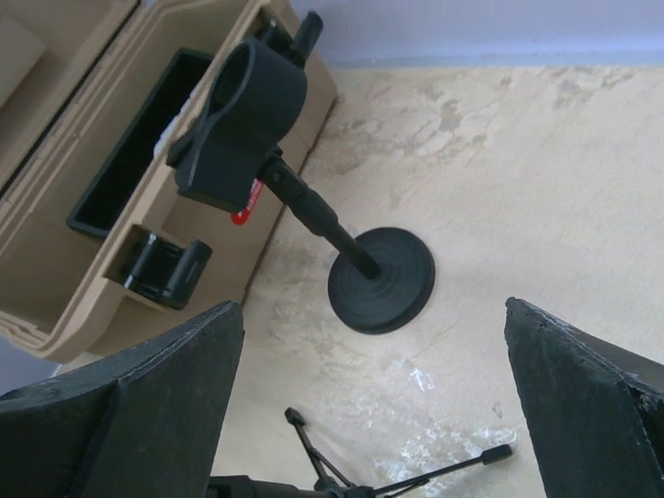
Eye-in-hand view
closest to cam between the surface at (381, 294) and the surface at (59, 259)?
The surface at (381, 294)
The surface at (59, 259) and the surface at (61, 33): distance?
0.276m
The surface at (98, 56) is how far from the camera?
0.593m
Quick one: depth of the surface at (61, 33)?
0.579m
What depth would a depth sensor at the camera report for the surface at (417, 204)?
0.463m
